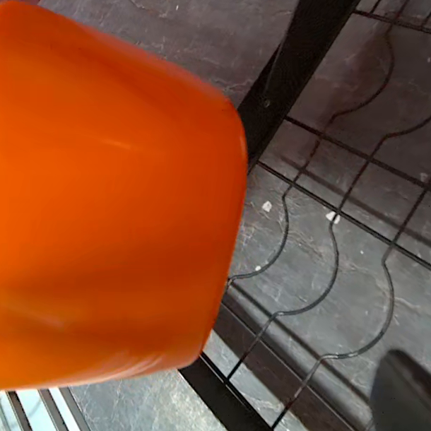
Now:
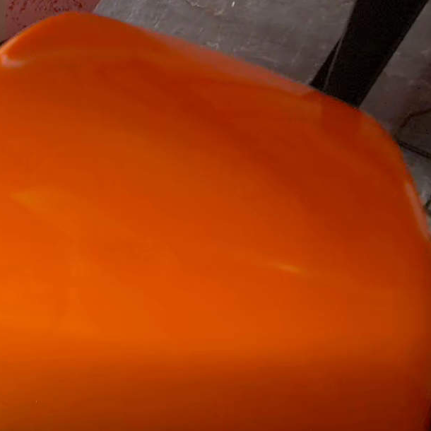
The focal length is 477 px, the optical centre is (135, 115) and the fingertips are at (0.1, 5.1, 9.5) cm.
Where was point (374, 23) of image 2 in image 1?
[308, 33]
